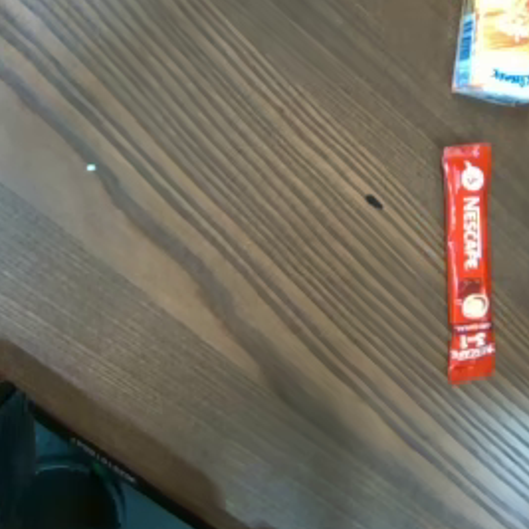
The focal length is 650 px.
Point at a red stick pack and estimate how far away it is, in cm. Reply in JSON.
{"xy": [468, 159], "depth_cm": 41.3}
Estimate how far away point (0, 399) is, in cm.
8.8
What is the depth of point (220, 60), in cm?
37.5
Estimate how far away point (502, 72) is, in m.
0.397
